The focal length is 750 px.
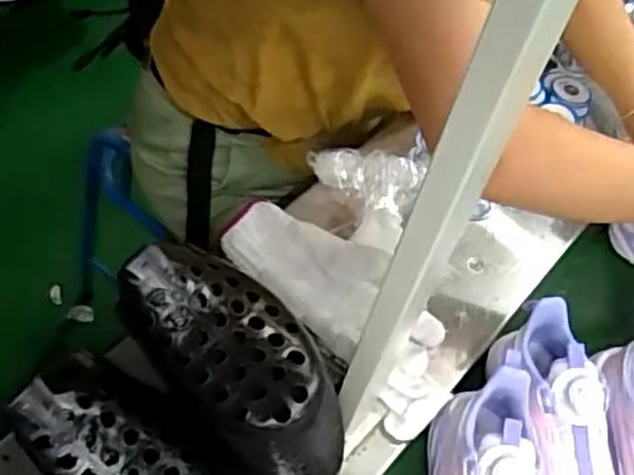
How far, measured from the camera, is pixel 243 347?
0.444m

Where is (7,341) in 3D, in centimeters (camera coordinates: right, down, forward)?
(-64.8, 21.7, 155.2)

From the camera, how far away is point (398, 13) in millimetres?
610

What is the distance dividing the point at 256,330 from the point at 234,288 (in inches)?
1.24

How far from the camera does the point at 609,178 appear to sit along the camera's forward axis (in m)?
0.583

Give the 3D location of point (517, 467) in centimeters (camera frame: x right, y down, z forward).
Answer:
(14.6, 16.8, 54.7)

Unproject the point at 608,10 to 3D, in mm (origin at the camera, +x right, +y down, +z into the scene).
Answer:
(318, -248, 822)

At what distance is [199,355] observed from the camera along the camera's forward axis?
441mm

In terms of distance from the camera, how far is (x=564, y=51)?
92.4cm

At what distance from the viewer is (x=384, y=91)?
817mm

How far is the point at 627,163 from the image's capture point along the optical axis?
22.83 inches

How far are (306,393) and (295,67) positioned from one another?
0.437 meters

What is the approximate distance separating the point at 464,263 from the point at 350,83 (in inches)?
8.61

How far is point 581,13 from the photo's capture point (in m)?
0.837

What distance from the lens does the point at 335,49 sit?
741mm
